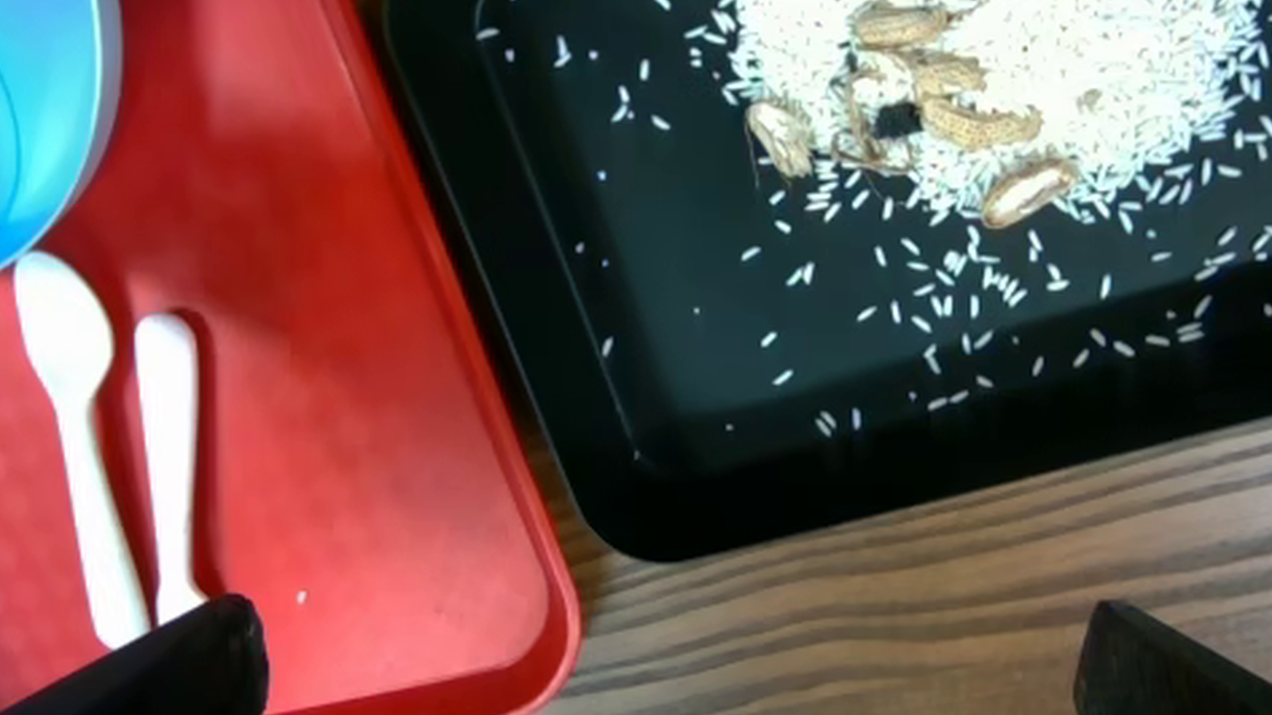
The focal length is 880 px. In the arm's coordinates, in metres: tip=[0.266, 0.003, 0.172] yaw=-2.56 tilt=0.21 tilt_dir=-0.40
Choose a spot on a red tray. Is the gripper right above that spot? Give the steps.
Red tray: at (251, 224)
Spot straight below the gripper: (740, 287)
Offset right in the picture ≈ -0.160 m
Offset up in the picture ≈ 0.015 m
Picture right, in the arm's axes = (cos(yaw), sin(yaw)) = (cos(-2.56), sin(-2.56)) = (-0.836, -0.549)
Picture up, in the arm's axes = (-sin(yaw), cos(yaw)) = (0.549, -0.836)
Move = offset right · picture right + offset up · picture up = -0.160 · (-0.836, -0.549) + 0.015 · (0.549, -0.836) = (0.142, 0.075) m
New position = tip + move = (0.266, 0.003) + (0.142, 0.075) = (0.408, 0.078) m
Distance to move = √(0.142² + 0.075²) = 0.161 m
Lined up (within 0.02 m)? 0.161 ≥ 0.02, so no
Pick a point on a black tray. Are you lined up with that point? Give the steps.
Black tray: at (705, 469)
Spot straight below the gripper: (740, 287)
Offset right in the picture ≈ -0.010 m
Offset up in the picture ≈ -0.061 m
Picture right, in the arm's axes = (cos(yaw), sin(yaw)) = (cos(-2.56), sin(-2.56)) = (-0.836, -0.549)
Picture up, in the arm's axes = (-sin(yaw), cos(yaw)) = (0.549, -0.836)
Move = offset right · picture right + offset up · picture up = -0.010 · (-0.836, -0.549) + (-0.061) · (0.549, -0.836) = (-0.025, 0.056) m
New position = tip + move = (0.266, 0.003) + (-0.025, 0.056) = (0.241, 0.059) m
Distance to move = √((-0.025)² + 0.056²) = 0.061 m
Lined up (within 0.02 m)? 0.061 ≥ 0.02, so no
